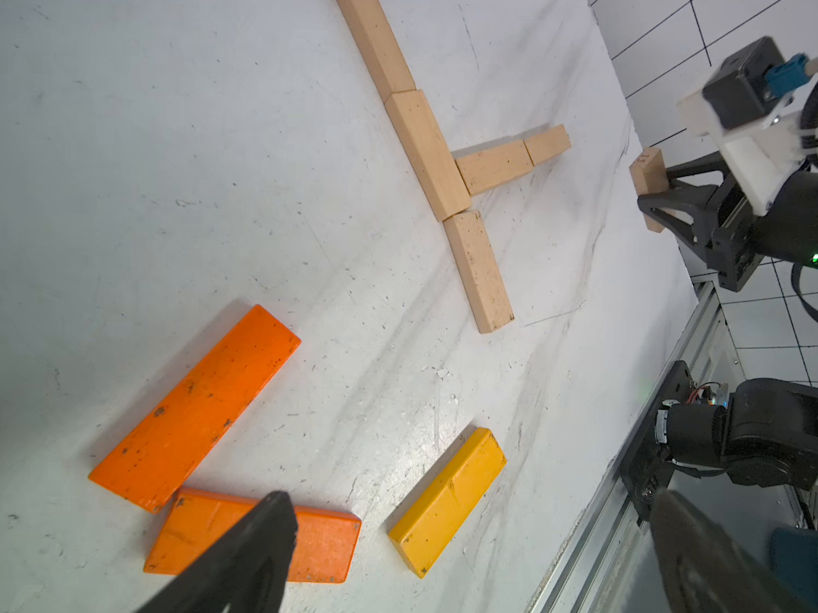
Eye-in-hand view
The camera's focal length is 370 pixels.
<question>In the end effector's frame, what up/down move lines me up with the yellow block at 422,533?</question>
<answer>down 13.1 cm</answer>
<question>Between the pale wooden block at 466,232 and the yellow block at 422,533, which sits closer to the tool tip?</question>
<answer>the yellow block</answer>
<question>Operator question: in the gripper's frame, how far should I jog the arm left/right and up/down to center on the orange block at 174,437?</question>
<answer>left 12.6 cm, down 3.5 cm</answer>
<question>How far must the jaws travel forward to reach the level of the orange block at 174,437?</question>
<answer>5.5 cm</answer>
